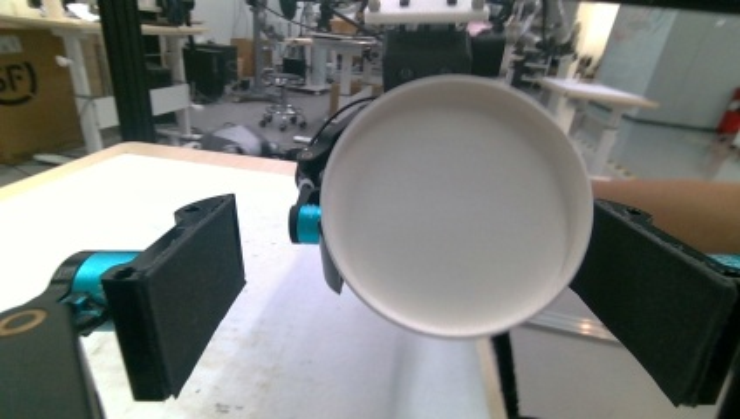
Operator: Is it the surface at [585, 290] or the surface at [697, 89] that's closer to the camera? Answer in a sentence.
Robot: It's the surface at [585, 290].
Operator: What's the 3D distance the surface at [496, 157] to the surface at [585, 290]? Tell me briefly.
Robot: Roughly 4.2 cm in a straight line.
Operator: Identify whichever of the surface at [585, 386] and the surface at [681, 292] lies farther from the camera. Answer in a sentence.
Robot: The surface at [585, 386] is further.
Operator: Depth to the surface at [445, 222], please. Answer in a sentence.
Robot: I'd say 9.2 cm.
